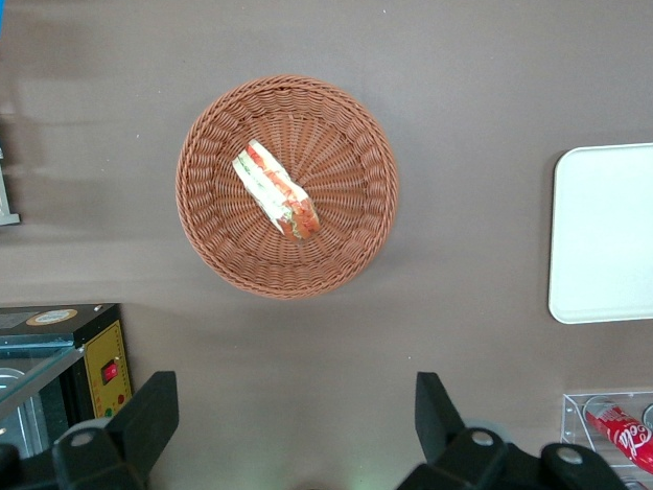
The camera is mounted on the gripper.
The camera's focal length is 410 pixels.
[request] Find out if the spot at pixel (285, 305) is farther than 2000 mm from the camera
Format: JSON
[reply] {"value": false}
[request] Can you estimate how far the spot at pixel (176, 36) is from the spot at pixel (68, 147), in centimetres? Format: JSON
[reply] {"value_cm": 22.2}
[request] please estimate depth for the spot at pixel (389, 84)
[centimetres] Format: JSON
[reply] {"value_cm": 56.2}
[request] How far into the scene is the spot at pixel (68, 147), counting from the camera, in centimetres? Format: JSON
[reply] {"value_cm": 58.3}
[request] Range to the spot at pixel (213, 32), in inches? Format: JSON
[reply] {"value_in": 21.7}
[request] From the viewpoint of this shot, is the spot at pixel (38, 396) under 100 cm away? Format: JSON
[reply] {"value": true}
